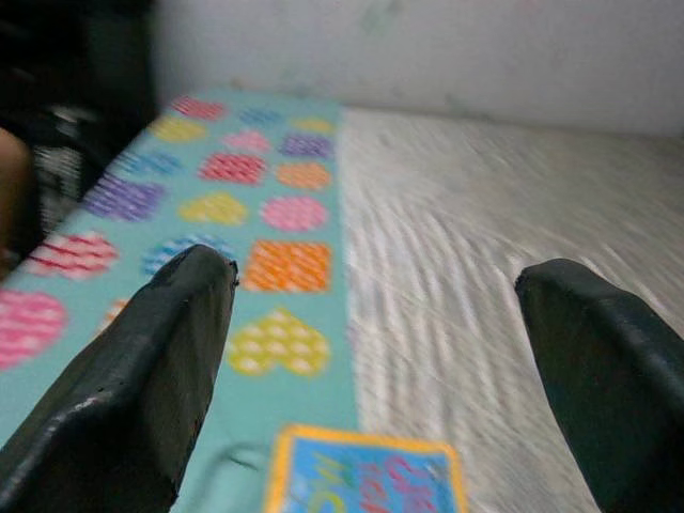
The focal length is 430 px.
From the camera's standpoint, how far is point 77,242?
0.675 metres

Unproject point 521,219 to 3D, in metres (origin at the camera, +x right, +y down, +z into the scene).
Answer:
(0.372, -0.066, 0.898)

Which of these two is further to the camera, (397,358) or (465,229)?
(465,229)

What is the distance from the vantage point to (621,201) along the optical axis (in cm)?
103.2

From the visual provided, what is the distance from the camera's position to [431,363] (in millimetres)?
546

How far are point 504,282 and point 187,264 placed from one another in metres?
0.690

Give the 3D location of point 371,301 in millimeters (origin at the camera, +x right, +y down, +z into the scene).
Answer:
(43, 74, 633)

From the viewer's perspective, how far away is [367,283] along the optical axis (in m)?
0.667

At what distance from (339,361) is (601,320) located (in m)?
0.479

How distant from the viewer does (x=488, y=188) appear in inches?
39.66

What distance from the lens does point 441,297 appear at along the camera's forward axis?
0.658m

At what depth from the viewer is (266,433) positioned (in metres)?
0.437

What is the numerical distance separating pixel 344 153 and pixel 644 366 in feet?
3.482

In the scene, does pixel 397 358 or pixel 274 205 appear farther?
pixel 274 205

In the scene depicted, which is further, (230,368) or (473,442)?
(230,368)

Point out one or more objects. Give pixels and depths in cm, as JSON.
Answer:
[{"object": "patterned blanket", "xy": [215, 204], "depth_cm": 81.7}]

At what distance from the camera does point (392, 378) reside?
520 millimetres

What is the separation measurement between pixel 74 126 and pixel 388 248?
884 mm
